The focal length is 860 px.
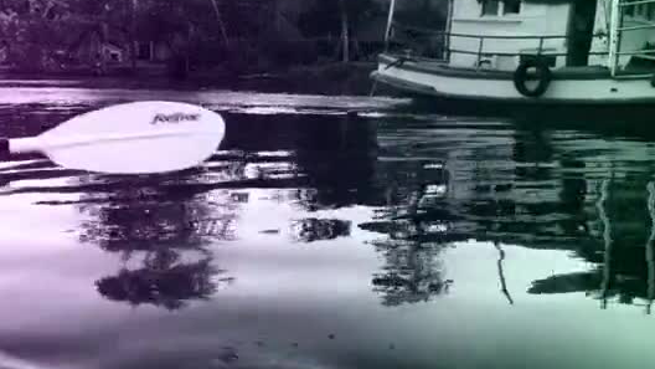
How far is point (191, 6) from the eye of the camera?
39.9 m

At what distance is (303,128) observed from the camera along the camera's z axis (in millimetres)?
13652

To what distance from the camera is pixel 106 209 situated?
6405 mm

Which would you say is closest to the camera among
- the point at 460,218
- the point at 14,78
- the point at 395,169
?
the point at 460,218

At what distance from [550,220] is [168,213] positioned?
2704 mm

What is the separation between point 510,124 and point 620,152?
4.11 m

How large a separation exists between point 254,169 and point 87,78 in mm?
25751

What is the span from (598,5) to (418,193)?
9349mm

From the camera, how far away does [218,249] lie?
5036mm

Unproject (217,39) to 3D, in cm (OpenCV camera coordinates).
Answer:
(-507, -670, 3973)

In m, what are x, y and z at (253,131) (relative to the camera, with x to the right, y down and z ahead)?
(-1.13, -0.82, 13.20)

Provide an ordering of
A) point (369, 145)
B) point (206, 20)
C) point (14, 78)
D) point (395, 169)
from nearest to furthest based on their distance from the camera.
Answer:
1. point (395, 169)
2. point (369, 145)
3. point (14, 78)
4. point (206, 20)

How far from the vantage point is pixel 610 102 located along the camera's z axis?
44.0 ft

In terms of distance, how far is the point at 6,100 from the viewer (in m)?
19.2

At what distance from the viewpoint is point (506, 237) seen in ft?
17.7

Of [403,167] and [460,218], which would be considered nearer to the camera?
[460,218]

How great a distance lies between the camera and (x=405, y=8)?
4170 centimetres

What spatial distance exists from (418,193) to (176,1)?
3511 cm

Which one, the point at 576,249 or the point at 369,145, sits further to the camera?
the point at 369,145

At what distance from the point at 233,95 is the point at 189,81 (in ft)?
31.7

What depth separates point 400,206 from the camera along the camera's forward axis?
6.58 meters

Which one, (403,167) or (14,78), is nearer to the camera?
(403,167)

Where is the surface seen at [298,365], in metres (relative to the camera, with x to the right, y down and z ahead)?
(-0.11, 0.65, 3.12)
